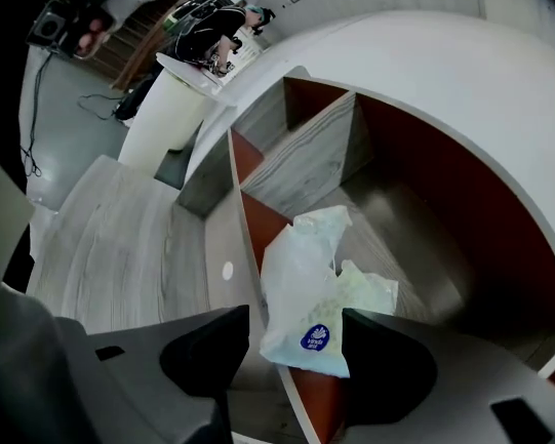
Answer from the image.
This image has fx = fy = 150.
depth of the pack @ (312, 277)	95 millimeters
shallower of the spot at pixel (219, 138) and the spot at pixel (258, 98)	The spot at pixel (258, 98)
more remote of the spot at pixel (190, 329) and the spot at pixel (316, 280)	The spot at pixel (316, 280)
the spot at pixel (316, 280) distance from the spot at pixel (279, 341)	45 millimeters
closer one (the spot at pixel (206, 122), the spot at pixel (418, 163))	The spot at pixel (418, 163)
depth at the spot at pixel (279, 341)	78 millimeters
